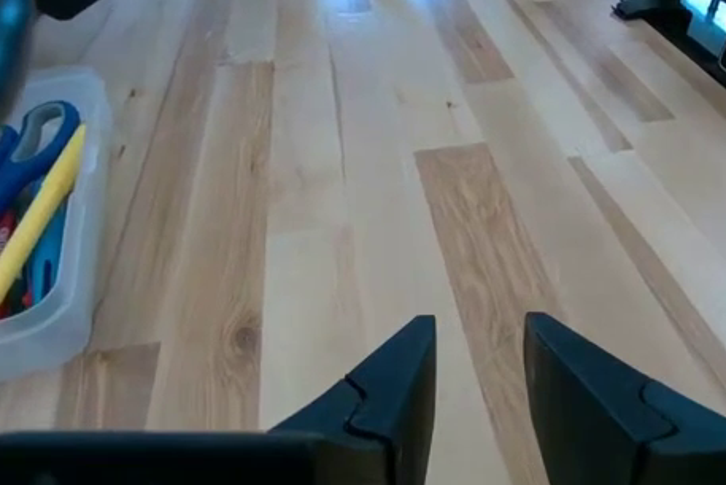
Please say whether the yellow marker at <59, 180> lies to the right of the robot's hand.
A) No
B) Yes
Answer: A
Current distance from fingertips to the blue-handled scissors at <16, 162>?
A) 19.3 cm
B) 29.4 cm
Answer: B
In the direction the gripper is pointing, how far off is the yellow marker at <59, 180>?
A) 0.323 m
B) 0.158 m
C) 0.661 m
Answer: B
